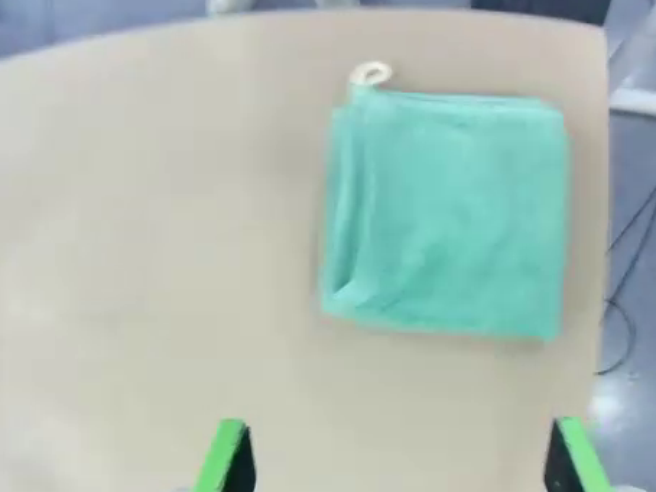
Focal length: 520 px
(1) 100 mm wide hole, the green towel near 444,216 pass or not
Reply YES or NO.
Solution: NO
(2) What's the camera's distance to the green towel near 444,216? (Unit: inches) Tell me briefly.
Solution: The distance between the lens and the green towel near 444,216 is 14.2 in.
